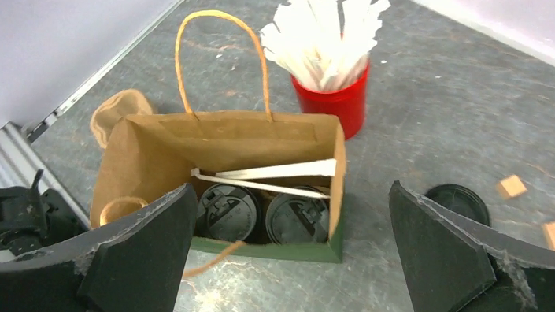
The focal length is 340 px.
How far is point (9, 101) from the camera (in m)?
0.690
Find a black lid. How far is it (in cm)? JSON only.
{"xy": [453, 196], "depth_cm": 46.4}
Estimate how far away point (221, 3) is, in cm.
74.5
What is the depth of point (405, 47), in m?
0.627
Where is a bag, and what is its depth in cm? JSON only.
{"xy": [161, 145], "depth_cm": 38.1}
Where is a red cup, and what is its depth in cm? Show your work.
Position in the image: (340, 103)
Opposite edges: (301, 110), (365, 99)
Size in the image = √((365 − 301)² + (110 − 99)²) = 65 px
Real size ≈ 9.4 cm
Distance = focal length × real size ÷ size in the image = 340 × 9.4 ÷ 65 = 49.2 cm
